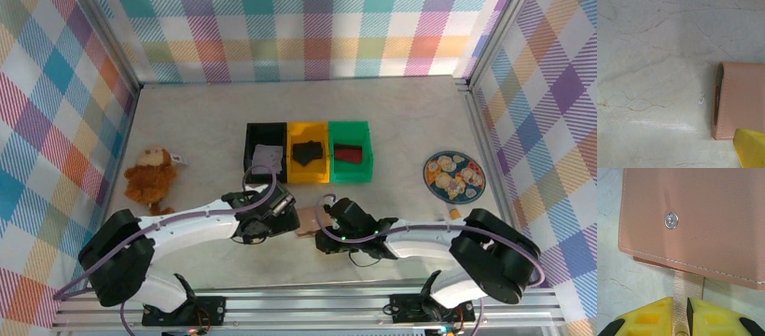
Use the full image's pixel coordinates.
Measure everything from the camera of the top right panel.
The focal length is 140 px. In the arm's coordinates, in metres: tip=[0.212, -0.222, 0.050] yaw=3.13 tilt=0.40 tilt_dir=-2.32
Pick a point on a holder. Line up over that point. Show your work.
Holder: at (749, 101)
Spot straight below the gripper: (654, 117)
Gap right in the image ~ 0.086 m
Gap up in the image ~ 0.013 m
Image right, in the arm's axes = (cos(yaw), sin(yaw)) = (cos(3.13), sin(3.13)) = (-1.000, 0.012)
Image up, in the arm's axes = (-sin(yaw), cos(yaw)) = (-0.012, -1.000)
Move = gap right * image right + gap up * image up = 0.086 * (-1.000, 0.012) + 0.013 * (-0.012, -1.000) = (-0.086, -0.012) m
New position = tip + move = (0.212, -0.222) + (-0.086, -0.012) = (0.126, -0.234) m
Length of the move = sqrt((-0.086)**2 + (-0.012)**2) = 0.087 m
Already lined up (within 0.02 m)? 0.087 >= 0.02, so no
